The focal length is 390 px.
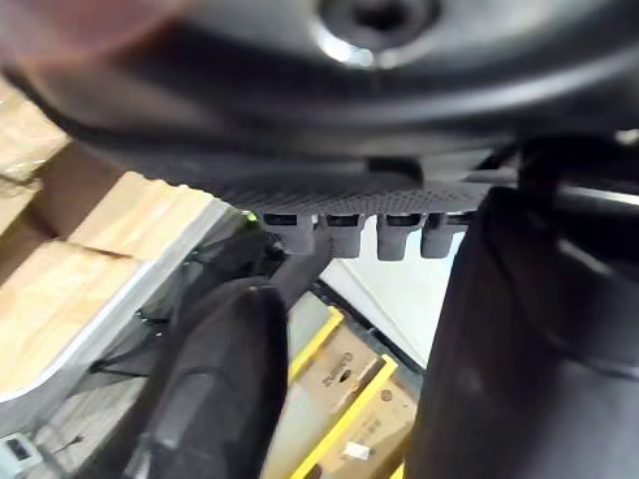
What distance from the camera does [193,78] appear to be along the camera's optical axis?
5.0cm

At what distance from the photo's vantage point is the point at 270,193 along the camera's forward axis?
76mm

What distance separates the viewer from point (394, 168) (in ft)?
0.197

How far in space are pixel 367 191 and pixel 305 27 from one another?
0.105 feet

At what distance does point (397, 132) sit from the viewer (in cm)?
5.1

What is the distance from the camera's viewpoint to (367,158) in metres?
0.058

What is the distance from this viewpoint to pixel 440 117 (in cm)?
4.7

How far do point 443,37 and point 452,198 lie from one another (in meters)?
0.036

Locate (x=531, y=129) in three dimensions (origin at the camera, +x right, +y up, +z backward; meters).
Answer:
(0.026, 0.014, -0.047)

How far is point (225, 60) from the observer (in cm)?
4.8

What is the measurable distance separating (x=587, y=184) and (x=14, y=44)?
0.073m

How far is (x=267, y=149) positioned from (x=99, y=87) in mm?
21

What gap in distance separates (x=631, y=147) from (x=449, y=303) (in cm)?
3.2

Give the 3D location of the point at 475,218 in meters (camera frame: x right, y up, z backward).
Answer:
(0.025, 0.003, -0.059)

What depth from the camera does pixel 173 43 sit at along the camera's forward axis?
4.8 cm

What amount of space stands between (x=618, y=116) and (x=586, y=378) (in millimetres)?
31

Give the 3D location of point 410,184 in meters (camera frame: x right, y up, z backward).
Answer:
(0.015, 0.009, -0.065)

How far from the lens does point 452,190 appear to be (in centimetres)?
6.7
